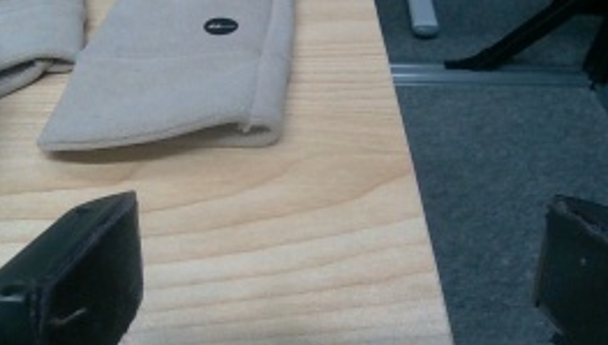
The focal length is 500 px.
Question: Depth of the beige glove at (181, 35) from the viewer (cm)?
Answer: 21.9 centimeters

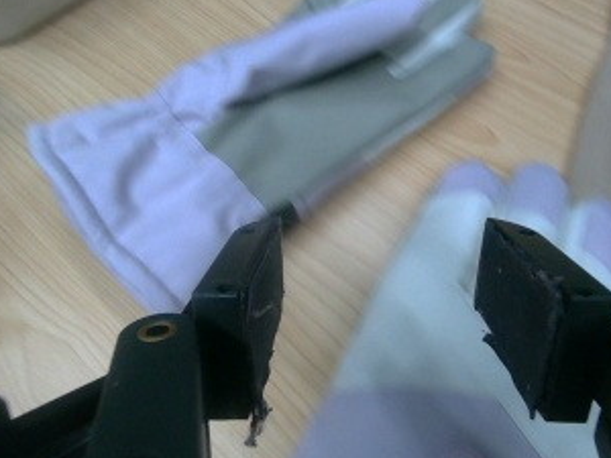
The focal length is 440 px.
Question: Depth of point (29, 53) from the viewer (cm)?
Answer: 29.0 centimeters

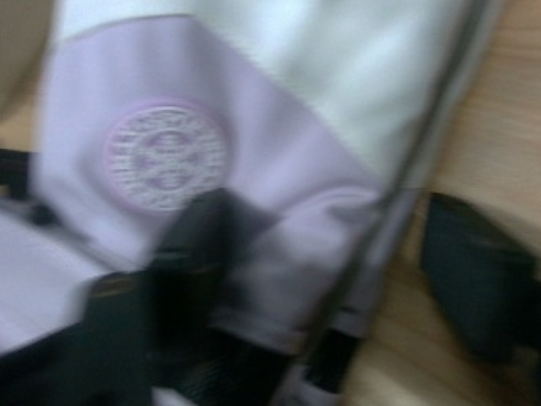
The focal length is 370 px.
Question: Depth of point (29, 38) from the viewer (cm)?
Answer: 22.6 centimeters

